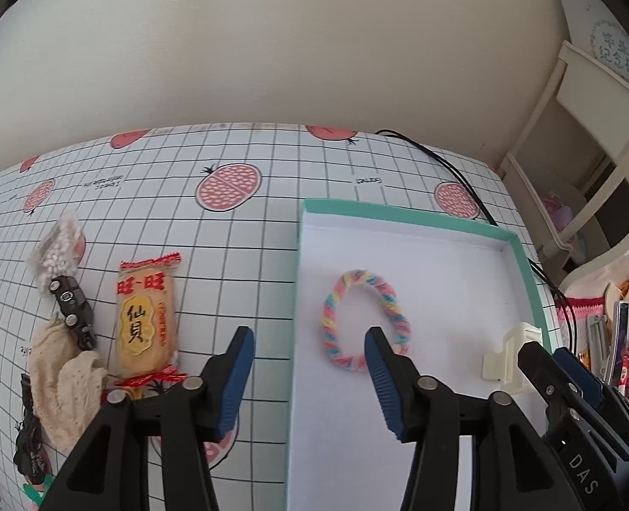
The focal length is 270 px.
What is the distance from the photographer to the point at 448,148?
41.1 cm

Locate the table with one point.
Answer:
(266, 236)

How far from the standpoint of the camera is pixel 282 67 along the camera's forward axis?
0.309 meters

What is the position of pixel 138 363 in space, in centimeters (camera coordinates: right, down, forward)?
(-11.0, 6.7, 12.8)

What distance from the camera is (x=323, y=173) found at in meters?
0.270

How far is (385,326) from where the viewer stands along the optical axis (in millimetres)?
184

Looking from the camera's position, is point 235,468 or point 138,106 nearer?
point 235,468

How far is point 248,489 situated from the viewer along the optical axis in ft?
0.379

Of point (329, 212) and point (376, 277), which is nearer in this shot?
point (376, 277)

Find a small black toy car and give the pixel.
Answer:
(74,310)

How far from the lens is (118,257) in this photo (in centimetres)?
19.1

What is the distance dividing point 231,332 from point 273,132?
24.3cm

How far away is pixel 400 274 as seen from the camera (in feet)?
0.685

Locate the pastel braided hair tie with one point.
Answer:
(363, 316)

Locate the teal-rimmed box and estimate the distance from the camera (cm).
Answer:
(408,216), 21.8 cm

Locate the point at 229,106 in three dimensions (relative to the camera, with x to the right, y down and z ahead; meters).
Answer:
(-0.132, -0.237, 0.356)

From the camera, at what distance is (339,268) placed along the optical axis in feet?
0.671

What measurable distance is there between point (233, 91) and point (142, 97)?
162 mm

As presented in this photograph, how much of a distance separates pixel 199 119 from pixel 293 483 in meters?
0.478

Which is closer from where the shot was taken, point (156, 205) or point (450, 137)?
point (156, 205)

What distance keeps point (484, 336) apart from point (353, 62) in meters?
0.373

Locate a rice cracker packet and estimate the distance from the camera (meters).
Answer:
(146,314), 0.145 meters
